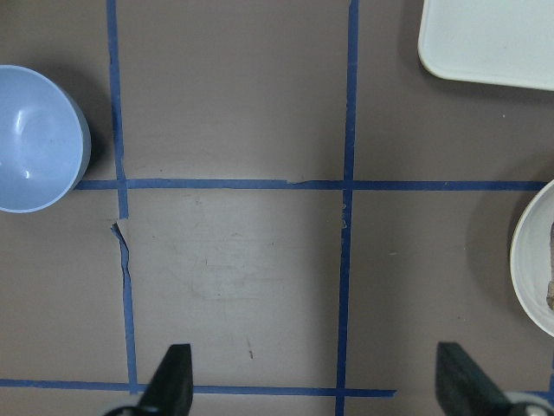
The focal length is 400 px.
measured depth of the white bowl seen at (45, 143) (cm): 41.9
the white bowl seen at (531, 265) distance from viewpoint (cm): 42.1
